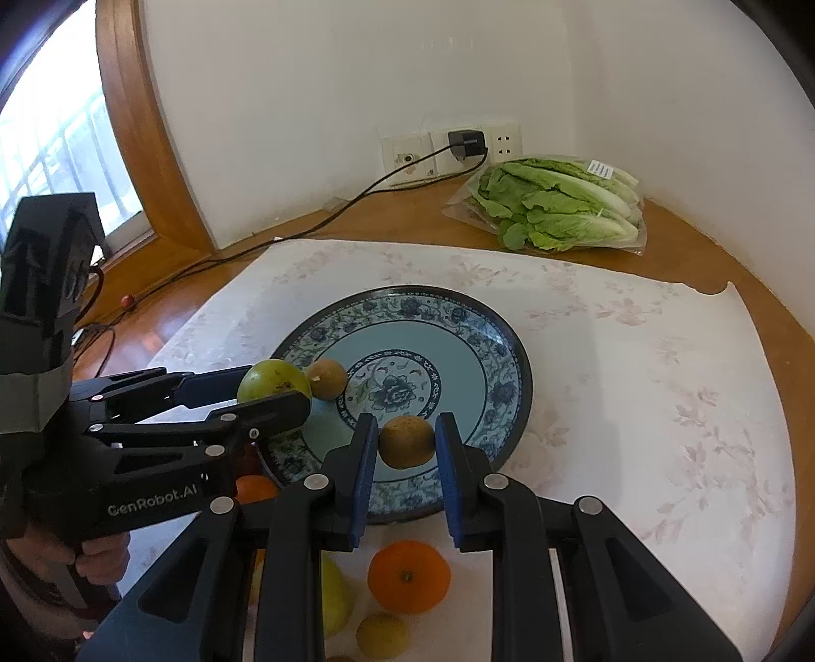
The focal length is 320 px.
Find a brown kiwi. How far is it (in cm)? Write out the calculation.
Pixel: (326, 376)
Endpoints: (320, 358), (335, 398)
Span in pixels = √((335 - 320)² + (398 - 358)²) = 43 px
Physical span ≈ 2.7 cm
Depth = focal length · physical span / span in pixels = 320 · 2.7 / 43 = 20.1 cm
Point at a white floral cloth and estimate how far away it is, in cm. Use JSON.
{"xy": [657, 414], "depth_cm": 14.8}
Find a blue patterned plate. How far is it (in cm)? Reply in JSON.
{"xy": [417, 350], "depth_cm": 21.7}
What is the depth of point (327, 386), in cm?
18.5
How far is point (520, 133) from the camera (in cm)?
47.6
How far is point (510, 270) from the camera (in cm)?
27.9
